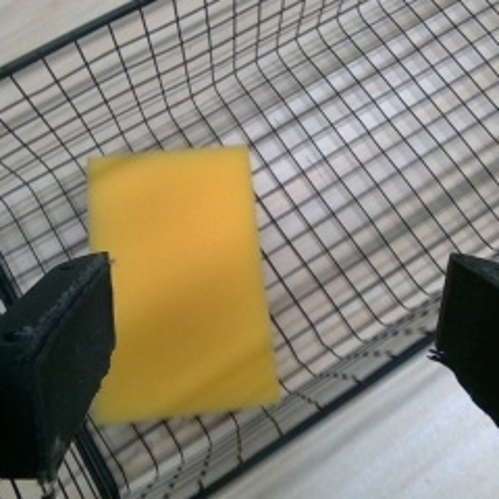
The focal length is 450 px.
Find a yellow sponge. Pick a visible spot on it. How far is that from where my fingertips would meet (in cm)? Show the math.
Where the fingertips would meet: at (275, 279), depth ≈ 11.4 cm
Yellow sponge: at (171, 206), depth ≈ 18.4 cm
Forward = object depth - fingertip depth = 18.4 - 11.4 = 7.0 cm
Right of the fingertips ≈ -3.6 cm
Down from the fingertips ≈ -2.5 cm
Total distance = √(forward² + right² + down²) = √(7.0² + (-3.6)² + (-2.5)²) = 8.3 cm
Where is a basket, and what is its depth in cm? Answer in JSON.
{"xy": [456, 125], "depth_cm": 22.9}
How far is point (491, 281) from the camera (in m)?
0.080
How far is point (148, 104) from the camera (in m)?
0.229
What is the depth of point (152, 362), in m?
0.170
